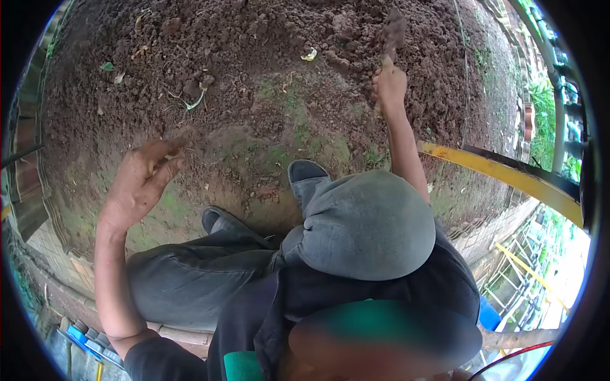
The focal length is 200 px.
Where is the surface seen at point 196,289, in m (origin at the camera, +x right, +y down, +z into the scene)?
(-0.156, 0.158, 0.241)

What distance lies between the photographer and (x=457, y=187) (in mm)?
681

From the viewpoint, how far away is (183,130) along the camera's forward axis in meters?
0.42

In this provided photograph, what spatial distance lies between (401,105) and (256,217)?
0.46 m

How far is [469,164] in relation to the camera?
343 millimetres

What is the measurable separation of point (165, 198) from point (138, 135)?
204mm

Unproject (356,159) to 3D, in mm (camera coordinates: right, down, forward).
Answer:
(170, -81, 548)

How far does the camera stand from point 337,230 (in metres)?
0.18

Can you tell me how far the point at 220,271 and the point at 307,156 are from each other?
0.35m

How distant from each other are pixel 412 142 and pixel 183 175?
0.54m

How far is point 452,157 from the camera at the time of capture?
0.39m

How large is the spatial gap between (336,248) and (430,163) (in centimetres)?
61.8

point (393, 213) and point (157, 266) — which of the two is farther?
point (157, 266)

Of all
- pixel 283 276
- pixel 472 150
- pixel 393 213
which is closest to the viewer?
pixel 393 213

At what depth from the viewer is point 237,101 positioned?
0.43 metres

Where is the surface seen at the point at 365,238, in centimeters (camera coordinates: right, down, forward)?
(5.4, 4.1, 14.4)

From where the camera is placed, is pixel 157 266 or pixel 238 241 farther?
pixel 238 241

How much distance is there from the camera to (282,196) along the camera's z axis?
1.770 ft

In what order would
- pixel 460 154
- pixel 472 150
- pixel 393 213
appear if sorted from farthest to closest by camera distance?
1. pixel 472 150
2. pixel 460 154
3. pixel 393 213

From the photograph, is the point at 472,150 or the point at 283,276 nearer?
the point at 283,276

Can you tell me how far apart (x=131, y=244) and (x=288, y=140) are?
0.68 metres

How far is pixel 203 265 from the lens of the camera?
276mm

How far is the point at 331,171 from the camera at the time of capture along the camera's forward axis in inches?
20.80
